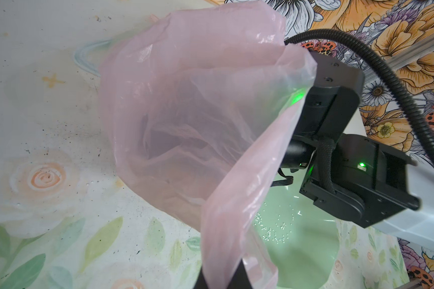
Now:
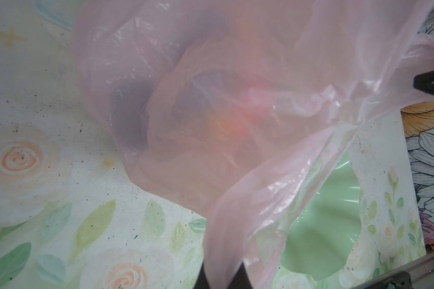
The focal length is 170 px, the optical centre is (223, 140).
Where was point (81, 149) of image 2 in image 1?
[98, 170]
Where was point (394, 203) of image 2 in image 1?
[373, 228]
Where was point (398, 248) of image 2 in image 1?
[381, 273]
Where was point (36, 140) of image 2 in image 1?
[61, 162]
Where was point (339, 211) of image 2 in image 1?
[320, 231]
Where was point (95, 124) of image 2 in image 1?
[111, 150]
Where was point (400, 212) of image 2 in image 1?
[379, 237]
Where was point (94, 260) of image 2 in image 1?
[99, 274]
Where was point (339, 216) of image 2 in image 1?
[321, 236]
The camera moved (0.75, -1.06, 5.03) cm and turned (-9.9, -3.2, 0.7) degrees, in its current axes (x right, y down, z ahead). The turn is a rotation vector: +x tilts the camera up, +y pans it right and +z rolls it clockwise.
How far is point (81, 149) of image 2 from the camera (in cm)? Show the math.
Match in image 1: (98, 170)
Lens distortion: small
With the camera's turn undone = (98, 170) rotated by (9.9, 3.2, -0.7) degrees = (114, 141)
Disparity in x = 114 − 81 = 33 px
Pixels from centre = 114 − 223 = -109 px
Depth = (focal length × move right − pixels from centre × move ahead) / disparity = (170 × 0.75 − (-109) × 5.03) / 33 = (127.5 − (-548.27)) / 33 = 675.77 / 33 = 20.5 cm
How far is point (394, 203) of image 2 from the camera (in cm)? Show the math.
Match in image 1: (373, 228)
Lens distortion: small, but non-square pixels can throw off triangulation
Estimated depth ≈ 48.3 cm
